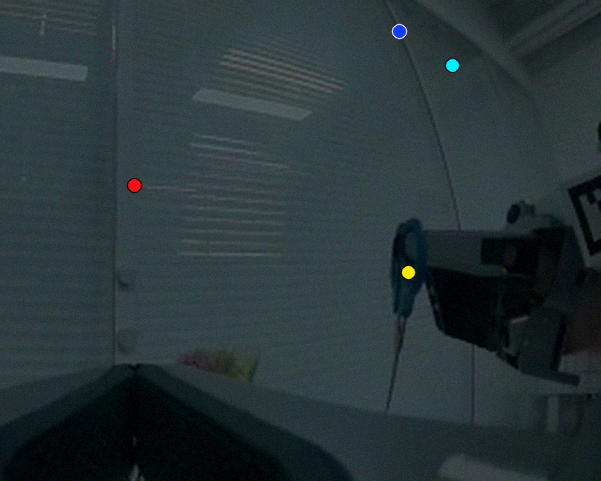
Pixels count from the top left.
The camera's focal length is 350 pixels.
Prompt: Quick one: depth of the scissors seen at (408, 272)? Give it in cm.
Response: 31.3 cm

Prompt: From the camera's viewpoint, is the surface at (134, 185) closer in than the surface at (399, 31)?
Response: Yes

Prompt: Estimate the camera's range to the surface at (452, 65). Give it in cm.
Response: 169.8 cm

